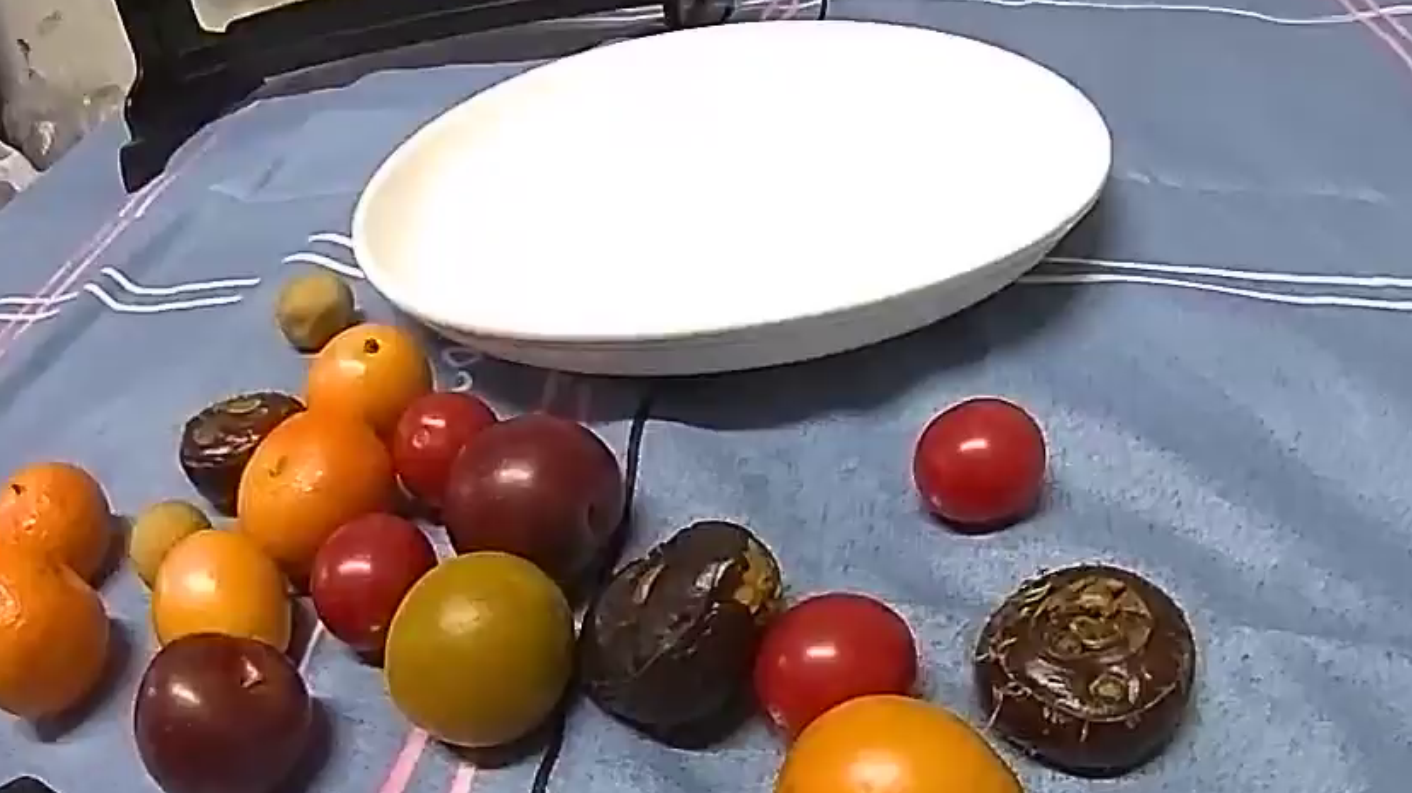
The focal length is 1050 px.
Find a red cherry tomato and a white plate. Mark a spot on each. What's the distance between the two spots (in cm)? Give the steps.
Red cherry tomato: pixel (833, 650), depth ≈ 18.7 cm
White plate: pixel (729, 196), depth ≈ 36.1 cm
Gap across the image ≈ 14.7 cm
Depth gap = 36.1 − 18.7 = 17.4 cm
Straight-line distance = √(gap across the image² + depth gap²) = √(14.7² + 17.4²) = 22.8 cm
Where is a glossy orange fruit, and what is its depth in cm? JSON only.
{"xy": [28, 626], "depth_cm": 20.0}
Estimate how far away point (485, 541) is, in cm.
22.1
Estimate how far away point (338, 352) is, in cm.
26.3
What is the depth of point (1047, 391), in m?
0.27
